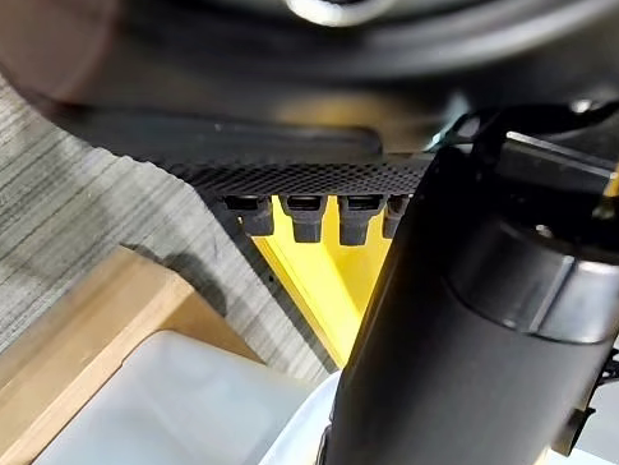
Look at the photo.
Query: What depth would a depth sensor at the camera report for the surface at (160, 428) (millimetres)? Answer in JSON.
Result: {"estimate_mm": 382}
Query: What depth would a depth sensor at the camera report for the surface at (379, 376) (millimetres)? Answer in JSON.
Result: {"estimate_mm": 70}
Query: What depth would a depth sensor at the camera report for the surface at (295, 346) (millimetres)? Answer in JSON.
Result: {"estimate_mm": 997}
